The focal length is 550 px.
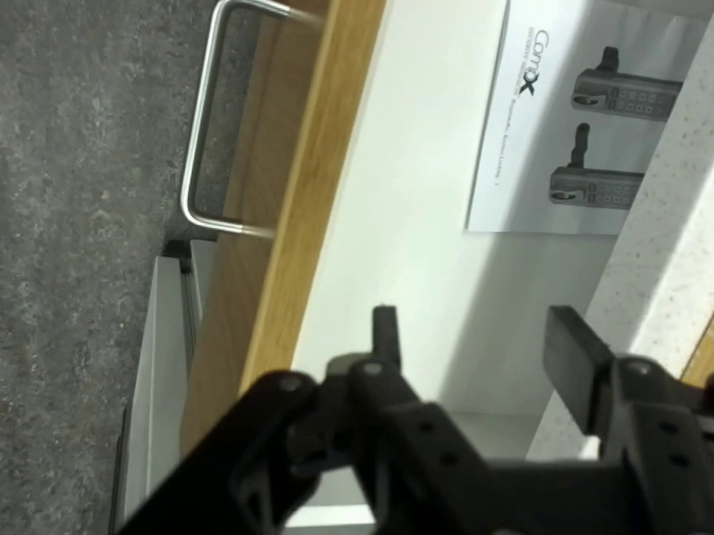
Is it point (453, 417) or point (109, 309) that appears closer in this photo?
point (453, 417)

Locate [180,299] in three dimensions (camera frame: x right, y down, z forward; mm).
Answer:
(-253, 45, 786)

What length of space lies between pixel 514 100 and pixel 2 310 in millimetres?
998

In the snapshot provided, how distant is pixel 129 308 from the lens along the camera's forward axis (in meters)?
1.054

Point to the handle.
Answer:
(193, 140)

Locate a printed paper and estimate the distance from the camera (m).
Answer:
[547, 148], 0.354 m

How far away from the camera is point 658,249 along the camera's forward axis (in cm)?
22.0

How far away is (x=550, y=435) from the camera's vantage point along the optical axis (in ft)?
0.869

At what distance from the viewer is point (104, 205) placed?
97.9cm

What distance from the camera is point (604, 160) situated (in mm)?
371

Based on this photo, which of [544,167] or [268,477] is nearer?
[268,477]

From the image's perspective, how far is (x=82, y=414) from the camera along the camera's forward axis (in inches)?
43.61

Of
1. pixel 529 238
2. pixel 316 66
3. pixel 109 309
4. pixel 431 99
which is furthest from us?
pixel 109 309

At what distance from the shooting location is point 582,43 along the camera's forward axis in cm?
33.2

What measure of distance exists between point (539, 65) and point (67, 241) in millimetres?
907

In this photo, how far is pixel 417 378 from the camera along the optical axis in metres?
0.404

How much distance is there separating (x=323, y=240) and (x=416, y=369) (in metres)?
0.222

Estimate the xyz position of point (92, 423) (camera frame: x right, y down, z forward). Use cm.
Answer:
(-53.8, 31.9, 112.3)

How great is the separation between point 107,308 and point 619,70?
3.171 feet
